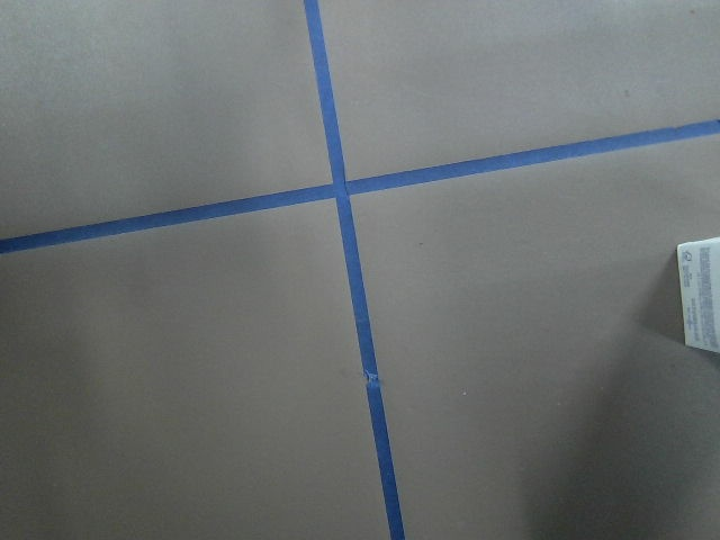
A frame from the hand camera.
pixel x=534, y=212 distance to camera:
0.36m
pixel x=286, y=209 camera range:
0.36m
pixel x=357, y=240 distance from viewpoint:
0.36m
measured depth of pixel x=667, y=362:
0.36m
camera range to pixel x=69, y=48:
0.37m
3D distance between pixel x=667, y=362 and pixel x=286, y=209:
0.28m
